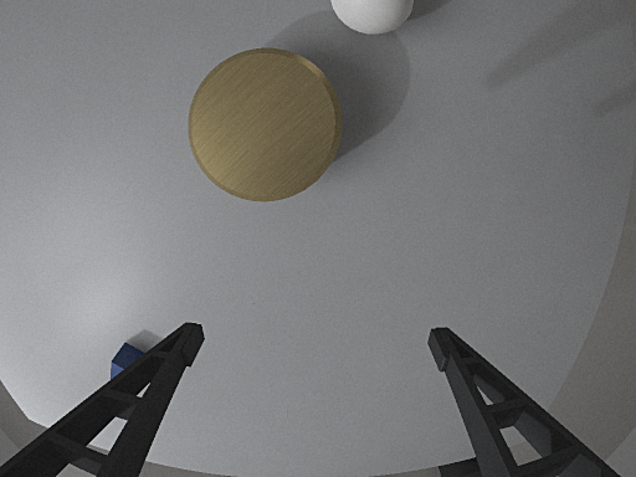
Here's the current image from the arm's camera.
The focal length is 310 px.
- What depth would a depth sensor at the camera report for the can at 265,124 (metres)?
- The camera is 0.150 metres from the can at 265,124.
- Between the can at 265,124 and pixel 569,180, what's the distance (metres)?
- Looks like 0.240 metres.
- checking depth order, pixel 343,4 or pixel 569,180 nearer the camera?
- The nearer one is pixel 343,4.
